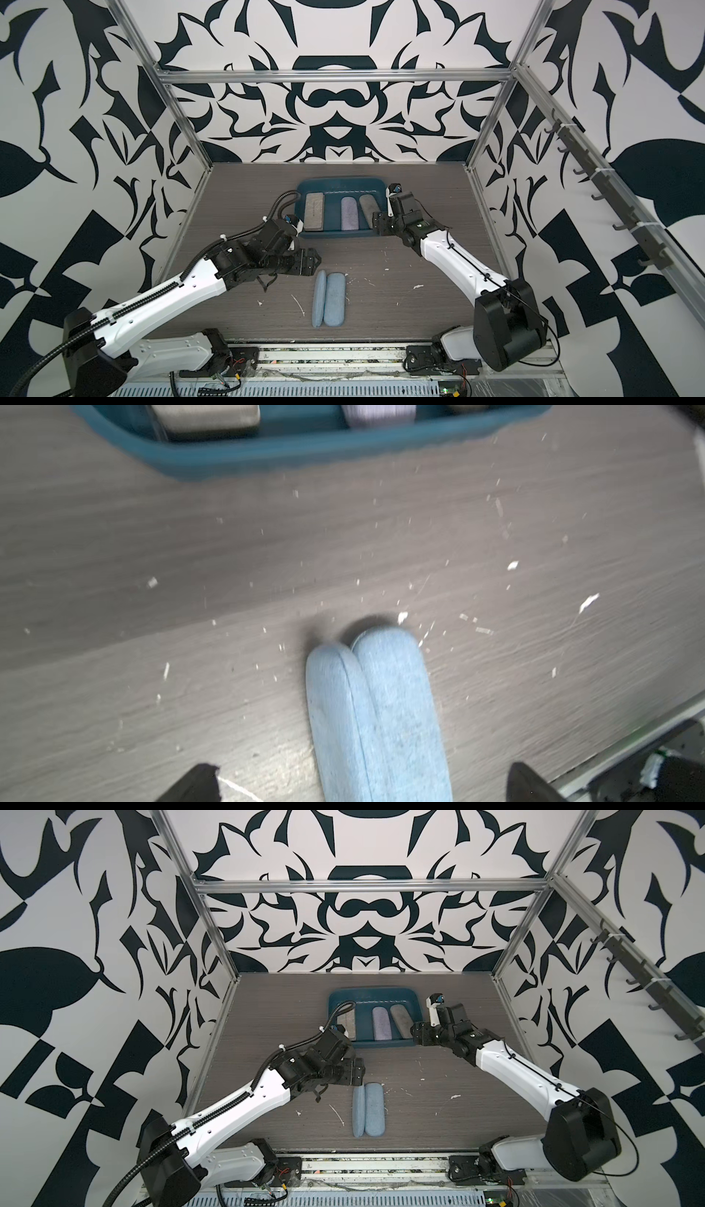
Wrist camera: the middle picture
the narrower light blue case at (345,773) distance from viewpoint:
21 cm.
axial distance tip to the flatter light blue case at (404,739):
11 cm.
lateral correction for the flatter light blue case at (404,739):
Right.
